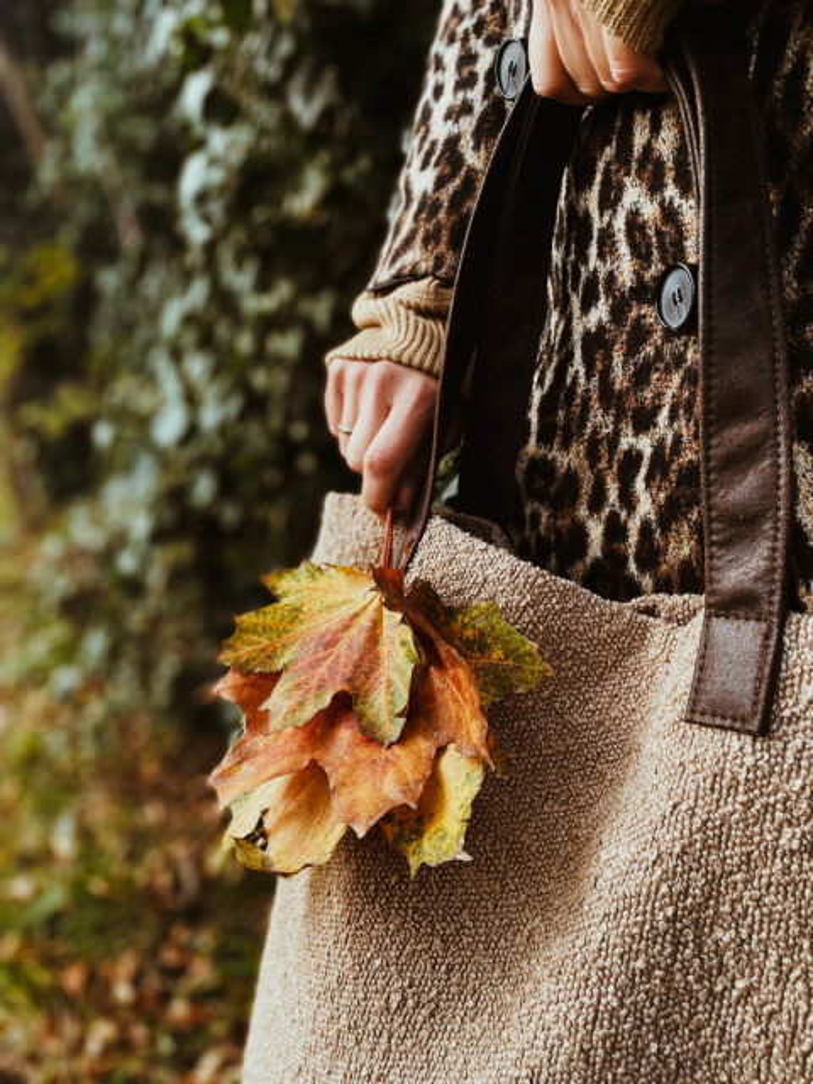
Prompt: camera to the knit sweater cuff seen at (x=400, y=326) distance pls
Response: 92.5 centimeters

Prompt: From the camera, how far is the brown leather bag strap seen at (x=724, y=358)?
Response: 75.9 centimeters

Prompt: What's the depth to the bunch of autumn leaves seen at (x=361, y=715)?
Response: 79.7 centimeters

